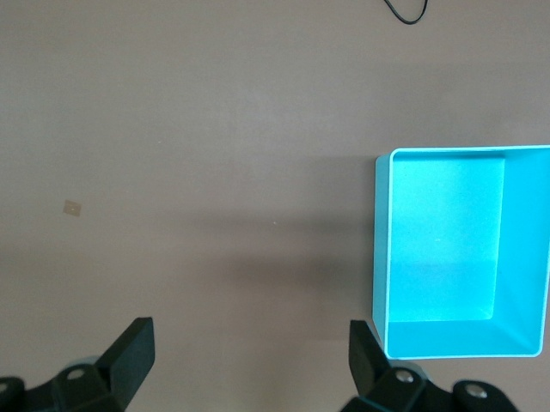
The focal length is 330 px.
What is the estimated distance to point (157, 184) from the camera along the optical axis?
1.873ft

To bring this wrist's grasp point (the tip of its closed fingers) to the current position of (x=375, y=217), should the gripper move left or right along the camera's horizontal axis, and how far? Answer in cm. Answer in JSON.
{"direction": "right", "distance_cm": 17.8}

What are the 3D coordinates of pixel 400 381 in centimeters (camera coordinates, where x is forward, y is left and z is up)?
(10.1, -3.8, -5.4)

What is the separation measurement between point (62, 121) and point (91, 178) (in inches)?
4.13

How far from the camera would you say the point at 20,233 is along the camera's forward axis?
58.3 centimetres

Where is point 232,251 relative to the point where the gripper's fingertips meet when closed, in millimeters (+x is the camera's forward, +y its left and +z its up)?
(423, 68, -17)

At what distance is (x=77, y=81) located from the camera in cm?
54.8

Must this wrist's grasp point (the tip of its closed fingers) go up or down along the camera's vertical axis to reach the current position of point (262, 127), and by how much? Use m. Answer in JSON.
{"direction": "up", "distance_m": 0.194}

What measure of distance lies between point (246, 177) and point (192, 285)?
0.714 ft

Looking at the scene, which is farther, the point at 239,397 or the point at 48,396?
the point at 239,397

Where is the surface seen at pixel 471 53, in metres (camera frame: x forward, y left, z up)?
(0.541, -0.319, 0.253)

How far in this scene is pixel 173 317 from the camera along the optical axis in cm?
60.3

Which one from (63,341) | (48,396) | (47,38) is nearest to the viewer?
(48,396)

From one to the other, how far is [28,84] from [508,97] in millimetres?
801

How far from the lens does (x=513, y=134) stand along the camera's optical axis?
1.831 feet

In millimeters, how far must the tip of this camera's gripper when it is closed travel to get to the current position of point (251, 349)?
493

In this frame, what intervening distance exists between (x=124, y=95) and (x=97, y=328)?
1.378 ft

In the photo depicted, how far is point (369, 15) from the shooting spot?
21.01 inches

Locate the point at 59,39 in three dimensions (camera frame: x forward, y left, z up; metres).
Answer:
(0.539, 0.356, 0.276)

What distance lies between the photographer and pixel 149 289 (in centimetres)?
59.6

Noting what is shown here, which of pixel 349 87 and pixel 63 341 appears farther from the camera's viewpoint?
pixel 63 341

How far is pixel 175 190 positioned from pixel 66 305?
0.298 metres

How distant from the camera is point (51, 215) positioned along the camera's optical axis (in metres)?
0.579

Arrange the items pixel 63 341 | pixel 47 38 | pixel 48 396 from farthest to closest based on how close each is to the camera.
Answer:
pixel 63 341 > pixel 47 38 > pixel 48 396

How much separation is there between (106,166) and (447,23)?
61.5 cm

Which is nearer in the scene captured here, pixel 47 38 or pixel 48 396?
pixel 48 396

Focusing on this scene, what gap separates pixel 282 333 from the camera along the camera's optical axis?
60.7 centimetres
